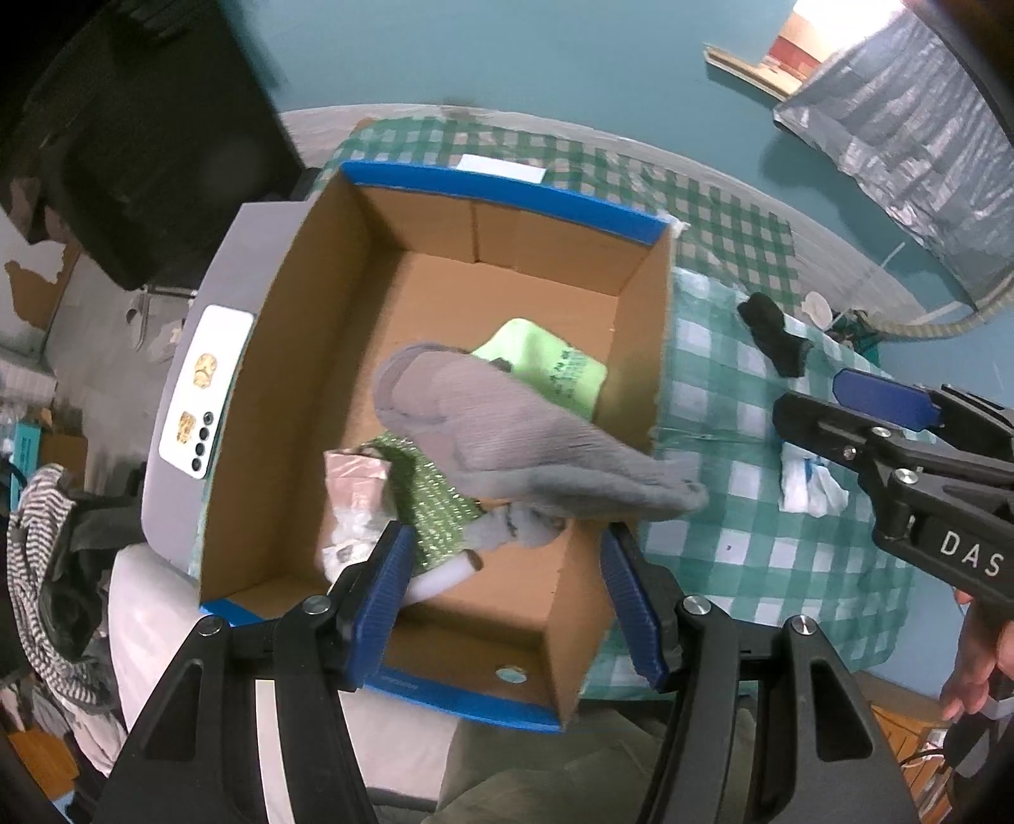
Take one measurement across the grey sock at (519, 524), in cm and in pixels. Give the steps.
Physical size ≈ 6.9 cm
Edge pixels: (463, 528), (564, 522)
Apparent size = √((564 - 463)² + (528 - 522)²) = 101 px
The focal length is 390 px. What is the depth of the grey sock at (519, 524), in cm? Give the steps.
Depth = focal length × physical size / apparent size = 390 × 6.9 / 101 = 26.6 cm
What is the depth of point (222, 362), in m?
0.288
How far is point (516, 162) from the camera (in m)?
0.722
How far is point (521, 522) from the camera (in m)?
0.256
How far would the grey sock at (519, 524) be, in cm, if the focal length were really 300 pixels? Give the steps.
Depth = focal length × physical size / apparent size = 300 × 6.9 / 101 = 20.5 cm
